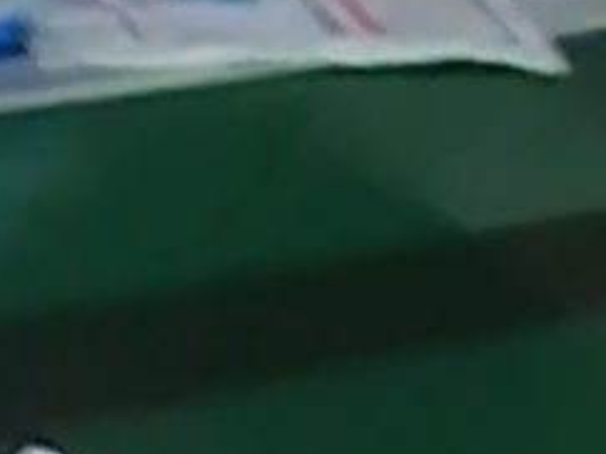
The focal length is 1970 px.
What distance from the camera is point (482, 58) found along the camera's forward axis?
1.03 meters

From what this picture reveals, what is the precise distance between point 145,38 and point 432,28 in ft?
0.54

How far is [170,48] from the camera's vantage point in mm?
989

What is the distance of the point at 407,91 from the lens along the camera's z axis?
1.00 meters

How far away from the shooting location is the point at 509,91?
1.04 meters

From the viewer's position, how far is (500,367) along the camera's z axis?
95.5 centimetres

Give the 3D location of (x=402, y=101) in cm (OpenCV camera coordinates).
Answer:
(5.0, -6.4, 100.0)

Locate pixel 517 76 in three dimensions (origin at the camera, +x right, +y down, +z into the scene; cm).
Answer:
(11.2, -7.9, 104.0)

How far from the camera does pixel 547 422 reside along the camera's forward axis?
95.5 centimetres

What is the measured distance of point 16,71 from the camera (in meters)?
0.95

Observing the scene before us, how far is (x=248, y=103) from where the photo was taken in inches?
38.02

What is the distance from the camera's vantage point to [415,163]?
994 mm

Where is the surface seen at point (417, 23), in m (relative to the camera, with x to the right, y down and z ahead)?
(0.062, -0.110, 1.064)
